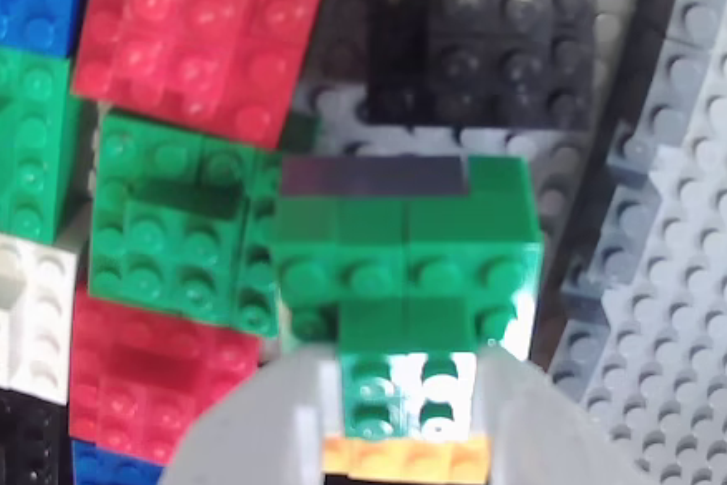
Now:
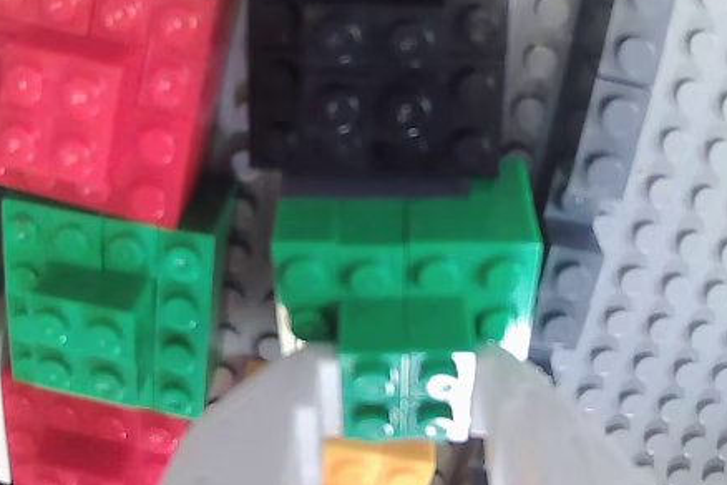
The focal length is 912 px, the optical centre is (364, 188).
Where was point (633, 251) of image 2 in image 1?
[677, 206]
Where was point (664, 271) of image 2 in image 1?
[704, 226]
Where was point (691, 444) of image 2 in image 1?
[716, 394]
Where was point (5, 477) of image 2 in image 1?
[62, 398]
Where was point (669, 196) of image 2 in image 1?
[712, 157]
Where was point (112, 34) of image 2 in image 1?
out of view
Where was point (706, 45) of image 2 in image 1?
out of view
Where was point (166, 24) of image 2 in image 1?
out of view
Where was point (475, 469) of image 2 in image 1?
hidden
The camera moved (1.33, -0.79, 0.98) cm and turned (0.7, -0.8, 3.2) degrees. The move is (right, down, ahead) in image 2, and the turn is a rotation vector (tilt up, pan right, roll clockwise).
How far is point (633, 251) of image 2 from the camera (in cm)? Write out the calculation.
Same point in image 1: (677, 206)
Lens distortion: too large to triangulate
Depth by eye ≈ 13.3 cm
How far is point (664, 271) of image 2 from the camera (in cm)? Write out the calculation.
Same point in image 1: (704, 226)
Lens distortion: too large to triangulate
Depth by eye ≈ 13.4 cm
